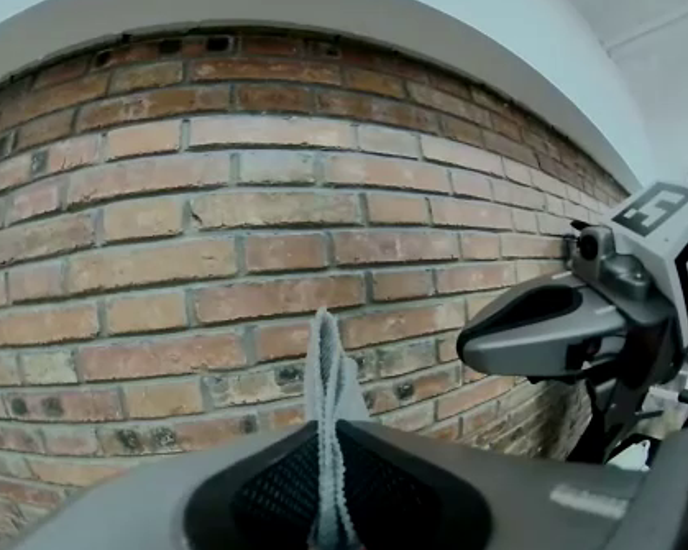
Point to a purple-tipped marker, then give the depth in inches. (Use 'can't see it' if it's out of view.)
can't see it
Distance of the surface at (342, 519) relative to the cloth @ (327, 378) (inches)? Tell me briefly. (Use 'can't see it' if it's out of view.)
approx 2.6 in
